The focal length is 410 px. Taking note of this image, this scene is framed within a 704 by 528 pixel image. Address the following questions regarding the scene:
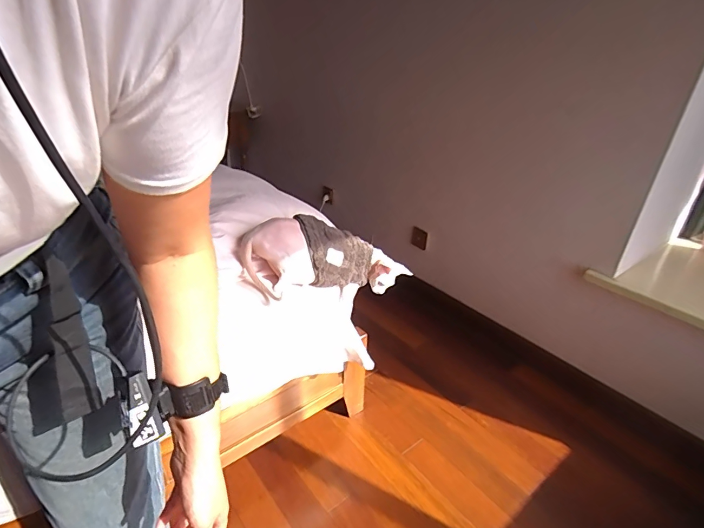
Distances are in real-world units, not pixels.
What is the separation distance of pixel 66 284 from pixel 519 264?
5.033ft

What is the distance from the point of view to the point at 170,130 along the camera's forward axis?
0.779 feet

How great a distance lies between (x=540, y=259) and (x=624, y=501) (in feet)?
2.45

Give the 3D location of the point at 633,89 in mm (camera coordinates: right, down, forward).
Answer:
(661, -411, 1028)

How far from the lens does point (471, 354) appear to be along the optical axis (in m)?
1.67

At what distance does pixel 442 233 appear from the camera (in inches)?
74.13

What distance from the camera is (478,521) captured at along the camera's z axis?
42.88 inches

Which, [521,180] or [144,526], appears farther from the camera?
[521,180]

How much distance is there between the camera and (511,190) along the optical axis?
5.200ft

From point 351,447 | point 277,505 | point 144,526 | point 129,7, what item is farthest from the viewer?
point 351,447

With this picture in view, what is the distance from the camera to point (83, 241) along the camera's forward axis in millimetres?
403

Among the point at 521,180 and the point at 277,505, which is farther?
the point at 521,180

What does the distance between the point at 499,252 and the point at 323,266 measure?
3.063 ft

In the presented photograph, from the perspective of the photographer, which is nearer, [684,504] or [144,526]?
[144,526]

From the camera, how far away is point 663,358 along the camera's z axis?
4.108 feet

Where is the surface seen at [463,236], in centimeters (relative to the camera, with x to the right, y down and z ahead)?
(47.3, -11.9, 181.6)

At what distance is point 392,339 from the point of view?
175.3 centimetres

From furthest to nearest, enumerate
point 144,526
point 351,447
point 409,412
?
point 409,412
point 351,447
point 144,526

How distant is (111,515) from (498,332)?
57.46 inches

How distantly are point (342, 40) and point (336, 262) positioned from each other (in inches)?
54.89

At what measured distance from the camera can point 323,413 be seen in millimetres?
1360

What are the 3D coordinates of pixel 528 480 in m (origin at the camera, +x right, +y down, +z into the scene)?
(0.492, 0.608, 1.200)

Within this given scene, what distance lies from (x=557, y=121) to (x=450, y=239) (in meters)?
0.65
